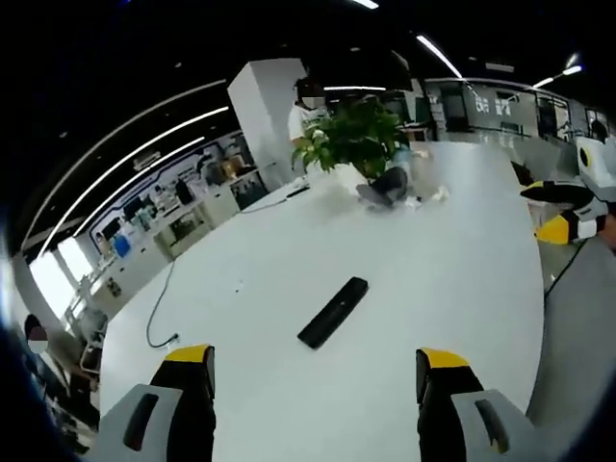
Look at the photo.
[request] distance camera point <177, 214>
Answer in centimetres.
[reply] 218.9 cm.
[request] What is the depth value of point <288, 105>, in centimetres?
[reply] That's 246.7 cm.
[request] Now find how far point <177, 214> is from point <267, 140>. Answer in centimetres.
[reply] 170.4 cm or so.
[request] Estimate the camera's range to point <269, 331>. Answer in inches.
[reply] Roughly 13.1 in.
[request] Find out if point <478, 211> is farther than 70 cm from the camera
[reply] nope
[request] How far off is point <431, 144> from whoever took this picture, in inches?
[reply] Somewhere near 42.4 in.
